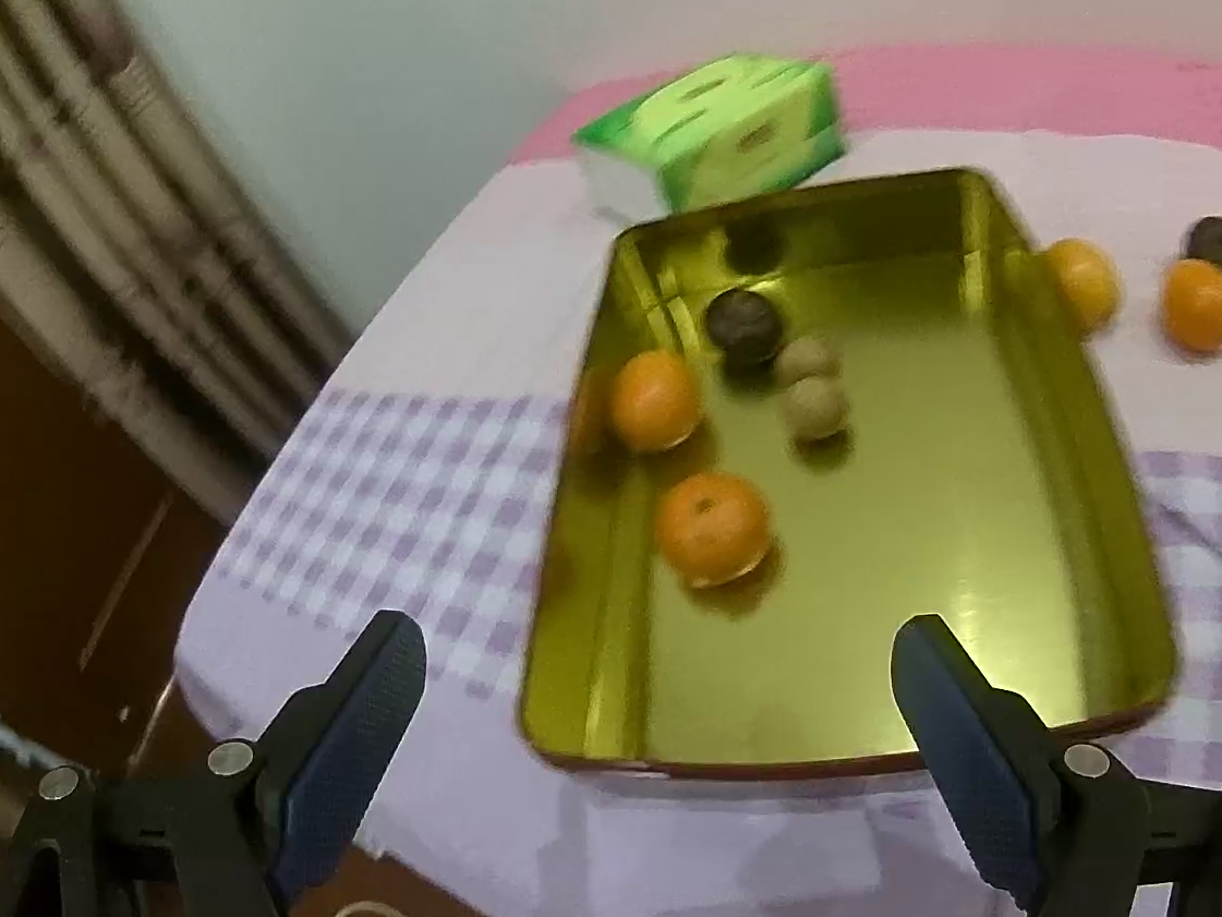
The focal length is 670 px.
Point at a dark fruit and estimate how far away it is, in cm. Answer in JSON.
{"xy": [743, 325], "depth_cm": 27.8}
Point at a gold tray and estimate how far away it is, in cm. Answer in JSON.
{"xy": [1112, 461], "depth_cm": 16.5}
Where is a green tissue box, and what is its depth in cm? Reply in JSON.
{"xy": [730, 134], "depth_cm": 33.0}
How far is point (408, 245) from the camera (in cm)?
90.0
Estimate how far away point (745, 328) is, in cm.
27.7
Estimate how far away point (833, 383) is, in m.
0.245
